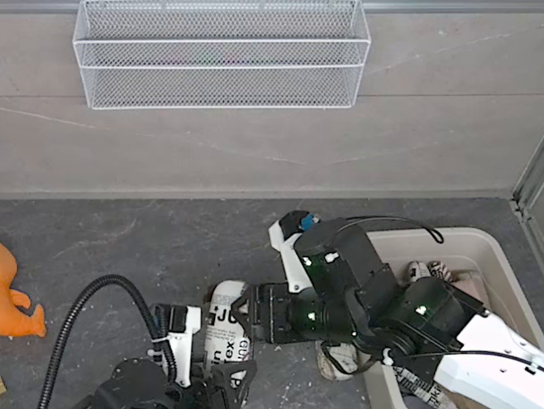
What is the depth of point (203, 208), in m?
1.22
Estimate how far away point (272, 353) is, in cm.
97.3
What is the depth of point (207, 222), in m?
1.20
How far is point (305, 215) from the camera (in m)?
0.67
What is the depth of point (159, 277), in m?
1.10
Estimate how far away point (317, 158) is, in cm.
120.3
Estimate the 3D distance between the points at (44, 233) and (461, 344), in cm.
87.2
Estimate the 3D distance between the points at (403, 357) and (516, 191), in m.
0.92
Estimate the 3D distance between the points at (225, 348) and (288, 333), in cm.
11.0
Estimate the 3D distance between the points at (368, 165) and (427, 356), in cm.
78.0
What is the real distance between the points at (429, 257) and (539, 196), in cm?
44.6
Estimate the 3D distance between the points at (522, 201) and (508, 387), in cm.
90.8
